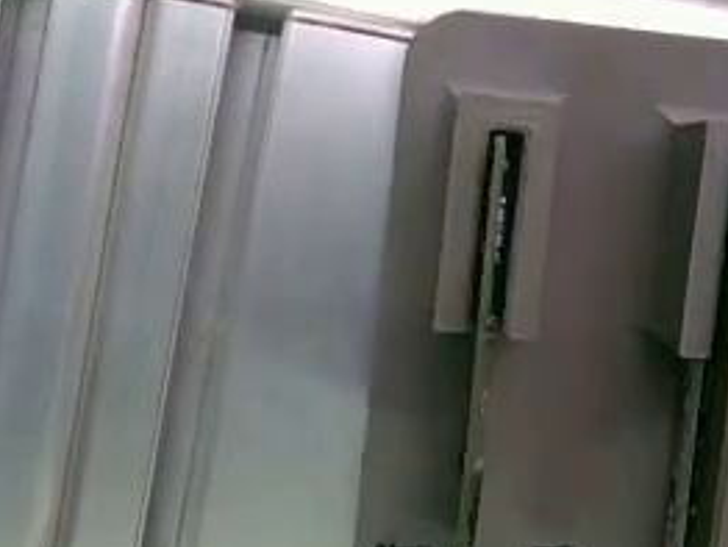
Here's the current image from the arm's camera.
[request] Compute the depth of the grey holder at pixel column 607, row 120 in camera coordinates. No need to be exact.
[reply] 177 millimetres.
[request] Guess how far the ram at pixel column 476, row 440 is from the lens. No need to be exact.
[reply] 170 millimetres.
[request] Which is nearer to us in this shot, point column 518, row 209 or point column 68, row 198?
[reply] Point column 518, row 209.
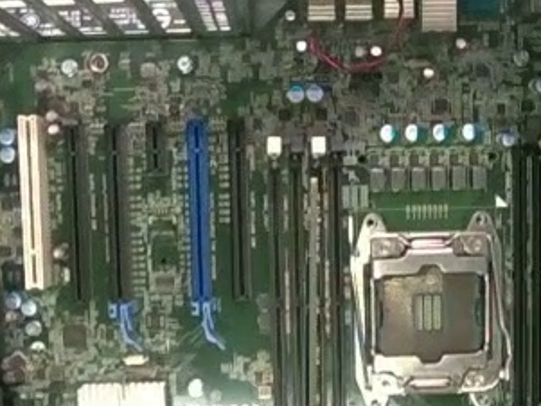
[request] Compute the depth of point column 349, row 232 in camera coordinates. No need to be exact.
[reply] 361 millimetres.
[request] Guess how far the processor socket at pixel column 428, row 309 is from the lens. No need to be exact.
[reply] 365 millimetres.
